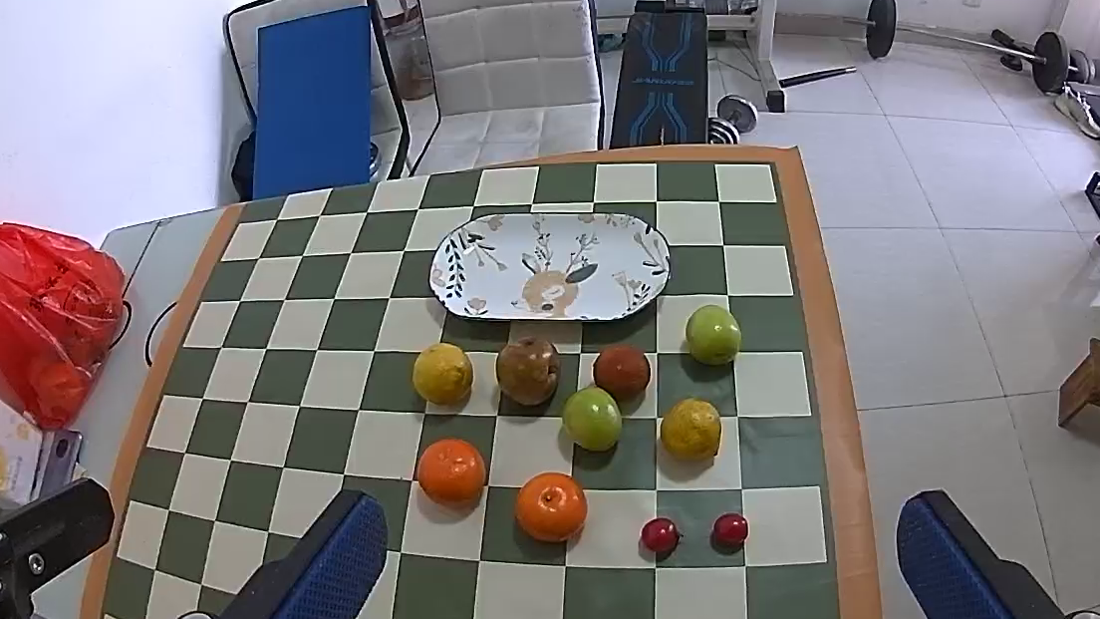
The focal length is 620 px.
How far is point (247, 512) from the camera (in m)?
0.543
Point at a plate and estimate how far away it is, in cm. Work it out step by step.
Location: (504, 265)
Opposite edges: (430, 266), (669, 266)
Apparent size = 669 − 430 = 239 px
Physical size ≈ 28.0 cm
Depth = focal length × physical size ÷ apparent size = 620 × 28.0 ÷ 239 = 72.6 cm
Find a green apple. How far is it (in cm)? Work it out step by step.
Location: (593, 418)
Opposite edges: (575, 392), (611, 446)
Apparent size = √((611 − 575)² + (446 − 392)²) = 65 px
Physical size ≈ 6.1 cm
Depth = focal length × physical size ÷ apparent size = 620 × 6.1 ÷ 65 = 58.2 cm
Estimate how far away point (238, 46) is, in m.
1.164
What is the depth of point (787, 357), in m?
0.641
